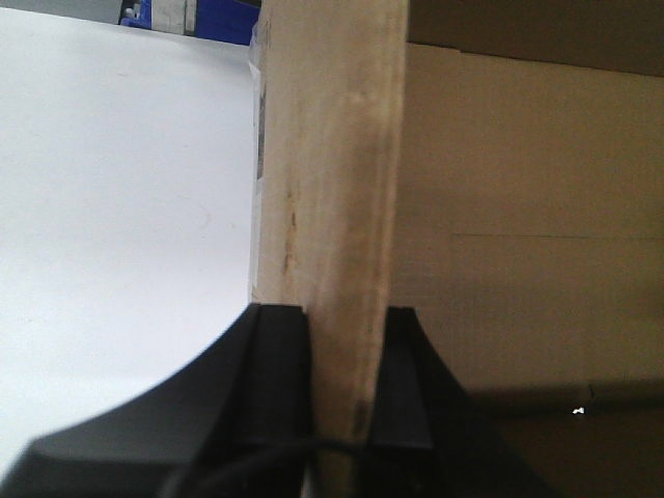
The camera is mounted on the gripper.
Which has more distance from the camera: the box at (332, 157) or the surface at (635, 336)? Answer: The surface at (635, 336) is more distant.
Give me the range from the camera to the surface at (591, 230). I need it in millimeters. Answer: That's 376 mm.
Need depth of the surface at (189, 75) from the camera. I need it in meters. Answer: Maybe 0.543 m.
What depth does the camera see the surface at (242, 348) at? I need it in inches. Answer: 3.6 in or so.
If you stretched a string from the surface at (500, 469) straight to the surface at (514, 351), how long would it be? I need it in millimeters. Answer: About 314 mm.
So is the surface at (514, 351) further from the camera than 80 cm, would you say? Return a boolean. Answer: false
